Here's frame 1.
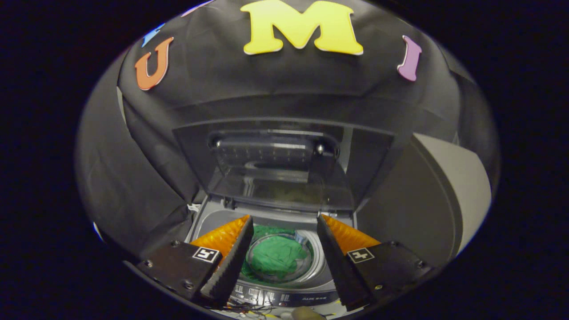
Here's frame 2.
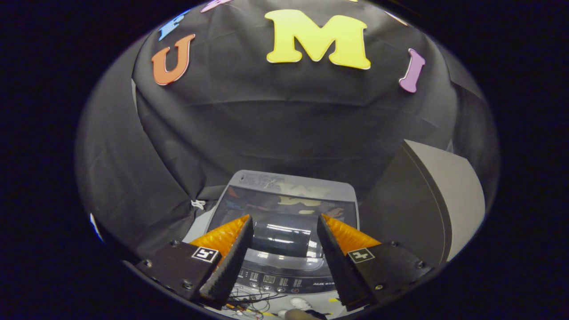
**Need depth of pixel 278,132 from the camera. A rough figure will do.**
Approx. 0.58 meters.

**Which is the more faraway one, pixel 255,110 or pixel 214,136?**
Pixel 214,136.

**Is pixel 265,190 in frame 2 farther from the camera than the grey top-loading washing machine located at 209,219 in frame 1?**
Yes.

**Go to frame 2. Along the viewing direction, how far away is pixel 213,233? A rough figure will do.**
Approx. 0.10 meters.

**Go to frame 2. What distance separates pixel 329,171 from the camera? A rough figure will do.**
Approx. 0.72 meters.

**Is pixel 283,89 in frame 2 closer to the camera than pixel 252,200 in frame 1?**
No.

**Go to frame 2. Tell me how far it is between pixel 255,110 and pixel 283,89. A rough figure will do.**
Approx. 0.14 meters.

